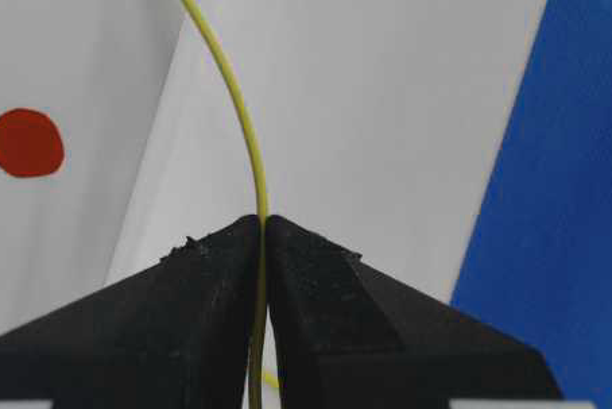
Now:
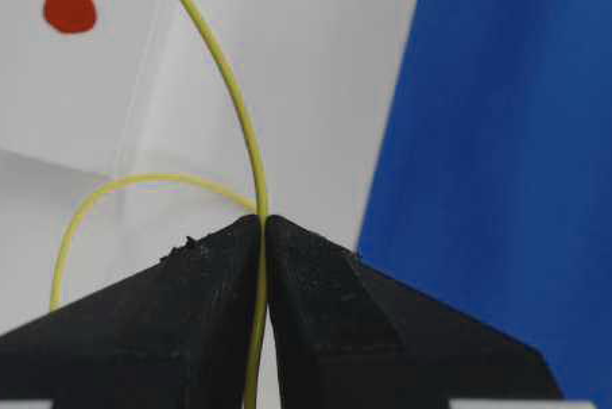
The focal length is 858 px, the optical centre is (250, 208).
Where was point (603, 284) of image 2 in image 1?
out of view
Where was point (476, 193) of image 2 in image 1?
[570, 369]
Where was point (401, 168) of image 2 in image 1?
hidden
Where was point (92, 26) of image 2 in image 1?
[58, 166]
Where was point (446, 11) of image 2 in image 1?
[553, 125]
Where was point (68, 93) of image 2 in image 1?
[22, 260]
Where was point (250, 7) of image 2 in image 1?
[283, 119]
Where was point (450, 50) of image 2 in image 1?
[554, 179]
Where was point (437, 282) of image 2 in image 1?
out of view
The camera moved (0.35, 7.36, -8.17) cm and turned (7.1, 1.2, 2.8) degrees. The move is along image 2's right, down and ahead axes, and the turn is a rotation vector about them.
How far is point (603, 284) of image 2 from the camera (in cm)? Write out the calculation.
In image 1: out of view, so can't triangulate
Estimated depth ~ 31.4 cm
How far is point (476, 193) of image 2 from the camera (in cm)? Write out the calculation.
In image 1: (570, 369)
Lens distortion: small
With the camera's turn undone = (570, 369) rotated by (-7.1, -1.2, -2.8) degrees = (569, 464)
Shift in y = 464 - 193 = 271 px
Pixels from centre = 464 - 208 = 256 px
Depth = (focal length * move down - pixels from centre * move ahead) / shift = (858 * 7.36 - 256 * (-8.17)) / 271 = (6314.88 - (-2091.52)) / 271 = 8406.4 / 271 = 31.0 cm
